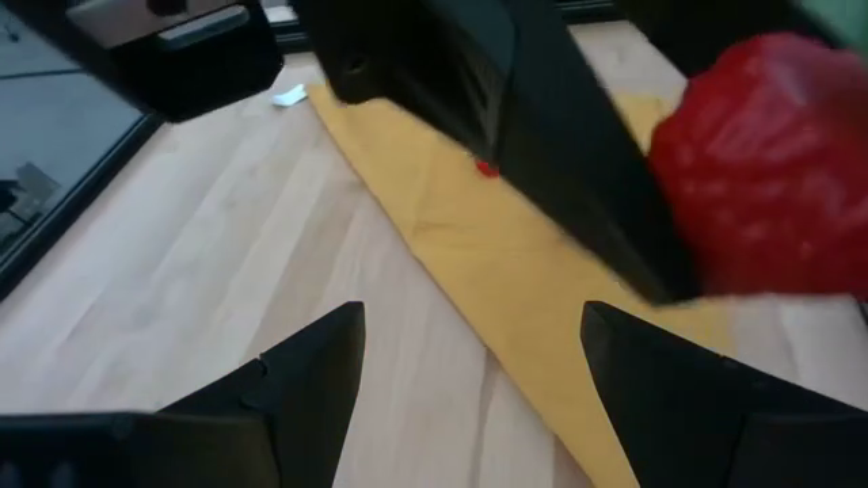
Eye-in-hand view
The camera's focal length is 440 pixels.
How far left/right must the TCP travel to sit in line with the red fruit located at (x=757, y=156) (centimetres)? Digits only. Positive means right.

2.3

vertical distance from gripper axis to the red fruit located at (x=757, y=156) (end-effector frame) (centimetres)? Digits only. Use signs: + is up.

4.9

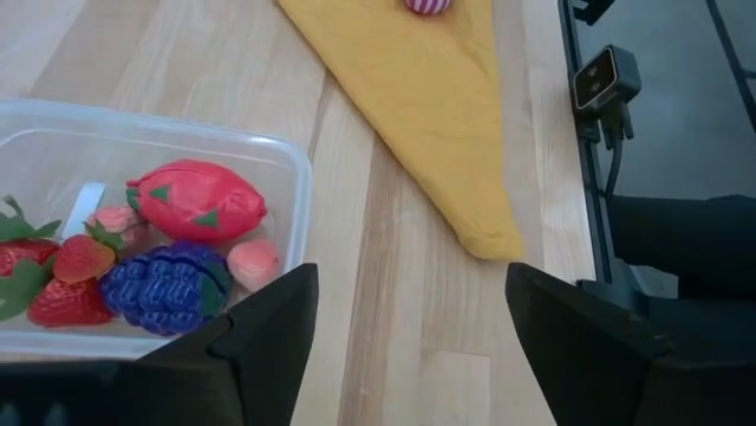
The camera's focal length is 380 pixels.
How far left/right must the TCP travel to sit in line with the red strawberry toy located at (x=27, y=250) (centimetres)? Digits only. Count right as positive.

-18.6

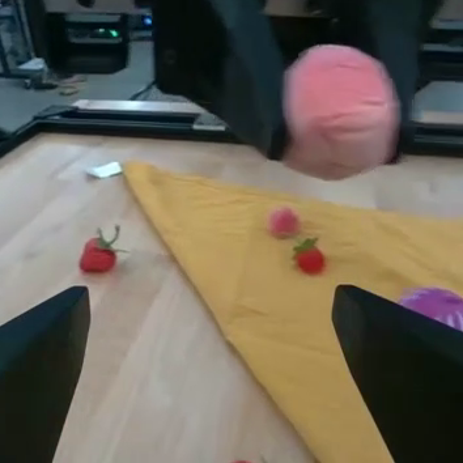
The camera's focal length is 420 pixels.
How far left/right must the TCP travel to sit in line with the purple striped ball located at (x=436, y=302) (centimetres)? Digits only. Use signs: + is right.

16.5

